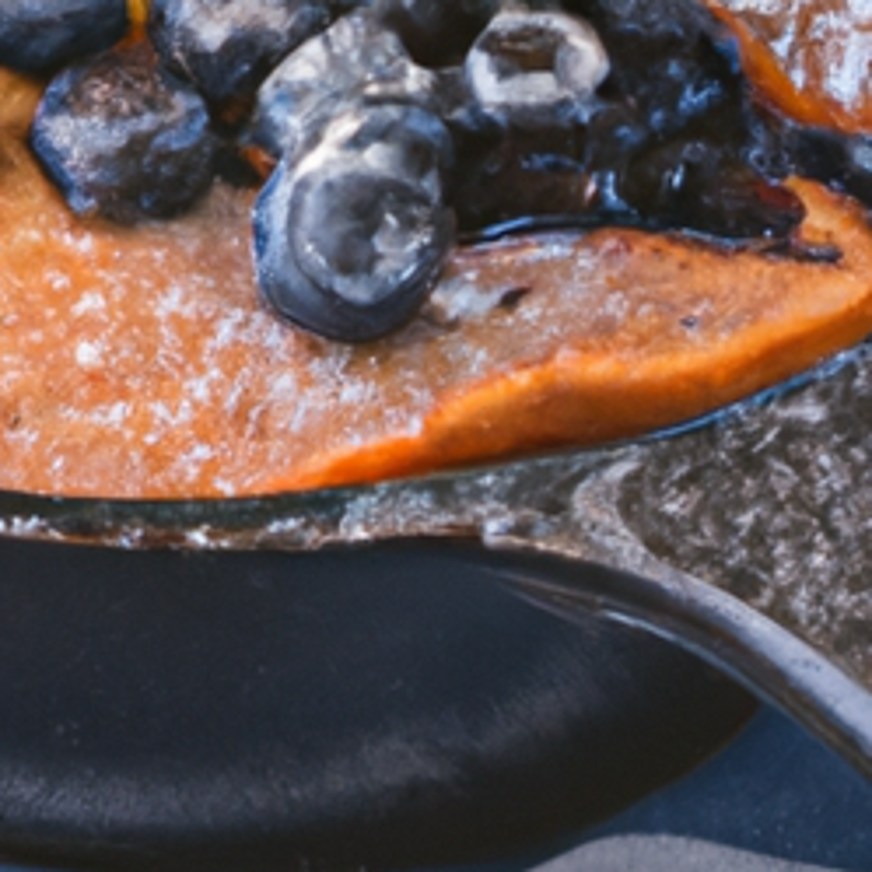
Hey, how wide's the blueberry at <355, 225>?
1.5 cm
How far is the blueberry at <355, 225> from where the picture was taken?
22.1 cm
